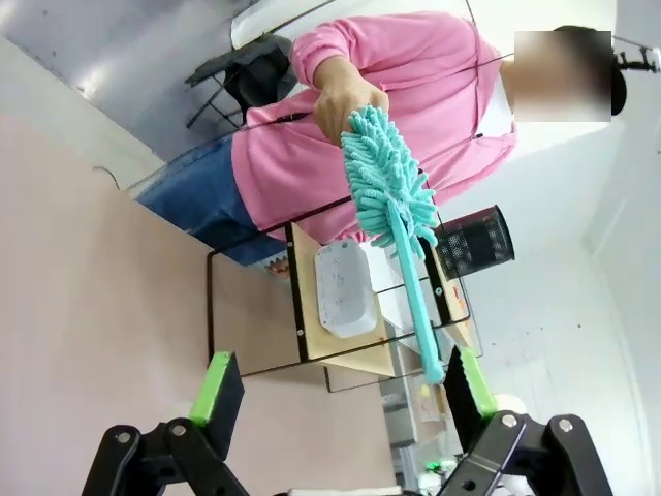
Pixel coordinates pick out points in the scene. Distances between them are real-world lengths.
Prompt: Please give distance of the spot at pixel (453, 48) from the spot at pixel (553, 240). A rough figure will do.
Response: Around 11 feet, point to point.

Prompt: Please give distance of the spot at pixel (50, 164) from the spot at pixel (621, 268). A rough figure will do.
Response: Around 13 feet, point to point.

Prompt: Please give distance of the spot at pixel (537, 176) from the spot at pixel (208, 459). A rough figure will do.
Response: Around 10 feet, point to point.

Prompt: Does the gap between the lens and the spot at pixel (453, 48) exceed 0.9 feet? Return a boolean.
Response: True

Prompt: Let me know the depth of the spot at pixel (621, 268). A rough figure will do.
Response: Roughly 9 feet.

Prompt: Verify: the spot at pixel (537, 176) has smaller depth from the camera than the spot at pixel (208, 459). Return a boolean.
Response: False

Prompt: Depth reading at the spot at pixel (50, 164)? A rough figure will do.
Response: Approximately 1 foot.

